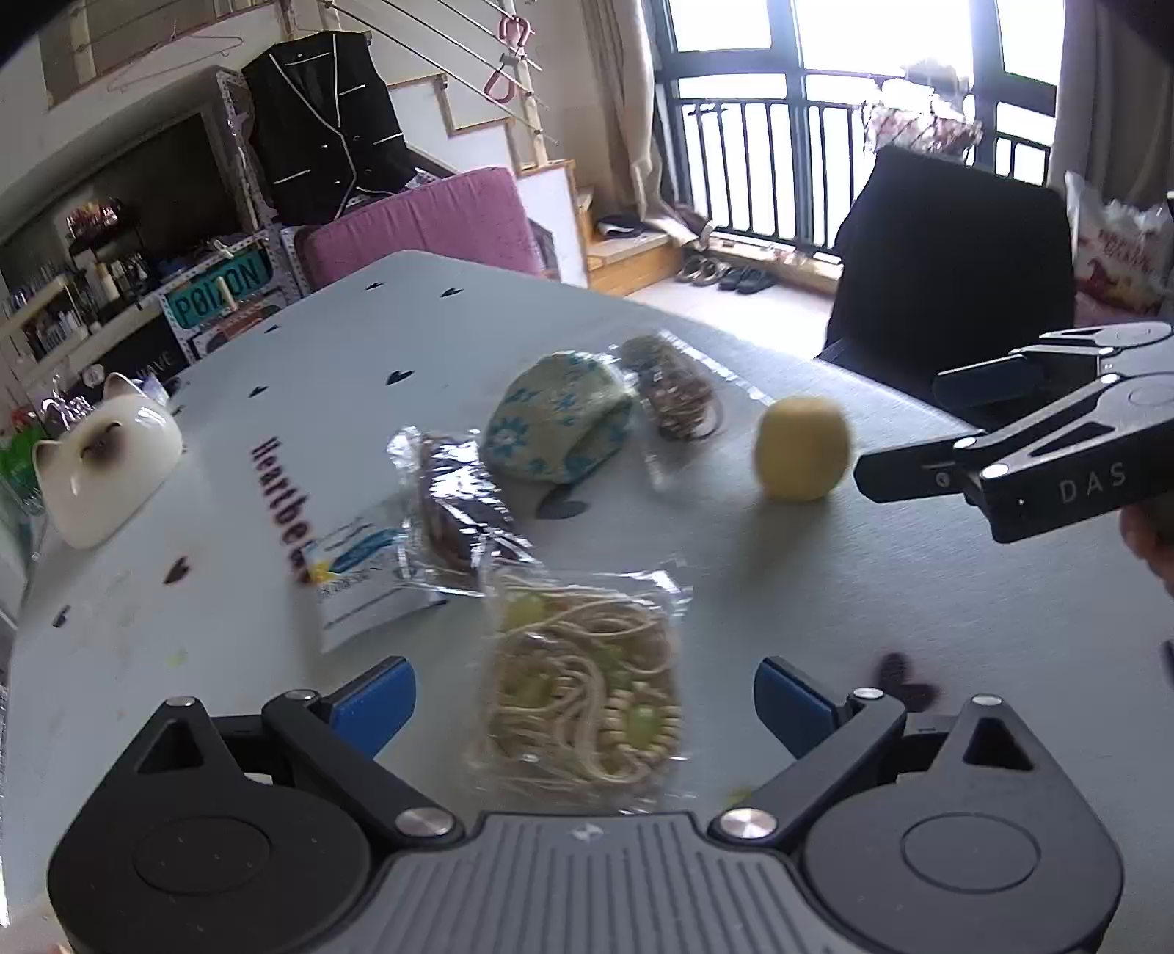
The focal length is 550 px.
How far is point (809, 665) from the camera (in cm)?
20.1
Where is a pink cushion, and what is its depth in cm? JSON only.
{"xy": [426, 224], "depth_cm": 147.8}
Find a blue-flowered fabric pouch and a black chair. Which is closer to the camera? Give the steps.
Blue-flowered fabric pouch: at (558, 425), depth ≈ 29.8 cm
Black chair: at (954, 257), depth ≈ 73.2 cm
Depths: 29.8 < 73.2
Closer: blue-flowered fabric pouch
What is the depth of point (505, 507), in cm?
30.0
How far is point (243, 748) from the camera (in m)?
0.082
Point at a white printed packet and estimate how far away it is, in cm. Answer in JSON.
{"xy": [363, 579], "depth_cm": 26.6}
